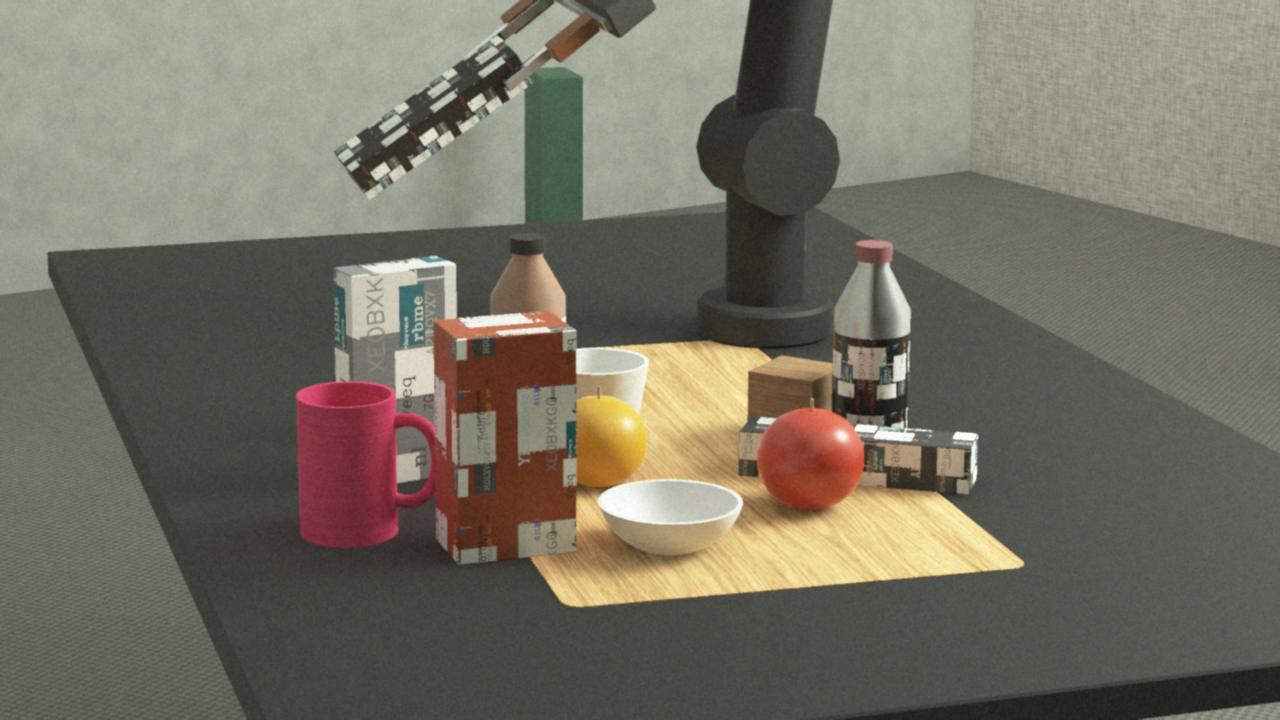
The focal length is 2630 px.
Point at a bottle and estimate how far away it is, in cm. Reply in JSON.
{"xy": [871, 343], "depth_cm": 215.3}
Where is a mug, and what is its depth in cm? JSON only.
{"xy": [353, 463], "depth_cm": 195.6}
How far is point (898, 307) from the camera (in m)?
2.156
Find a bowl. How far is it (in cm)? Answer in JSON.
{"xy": [670, 514], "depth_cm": 201.3}
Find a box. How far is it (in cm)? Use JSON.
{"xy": [505, 436], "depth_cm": 191.9}
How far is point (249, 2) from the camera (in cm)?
574.2
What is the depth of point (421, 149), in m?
2.402
